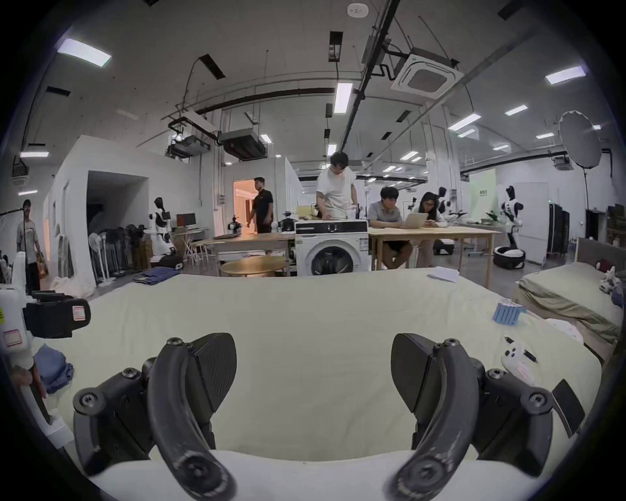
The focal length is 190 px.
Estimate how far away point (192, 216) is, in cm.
490.4
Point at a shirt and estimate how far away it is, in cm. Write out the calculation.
Position in the image: (335, 187)
Edge pixels: (317, 187), (351, 193)
Apparent size = sqrt((351 - 317)^2 + (193 - 187)^2) = 35 px
Real size ≈ 37.8 cm
Depth = focal length * real size / apparent size = 190 * 37.8 / 35 = 205.2 cm
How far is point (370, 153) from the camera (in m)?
8.118
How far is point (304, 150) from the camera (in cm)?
783.1
